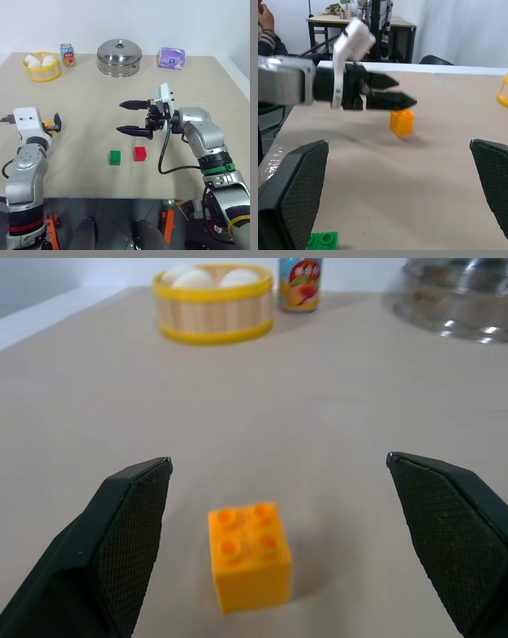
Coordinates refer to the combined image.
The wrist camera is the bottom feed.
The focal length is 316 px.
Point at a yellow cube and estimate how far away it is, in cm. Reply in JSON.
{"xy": [250, 556], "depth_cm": 12.7}
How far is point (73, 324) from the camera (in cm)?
49.1
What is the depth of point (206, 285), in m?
0.397
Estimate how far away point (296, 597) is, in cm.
14.7
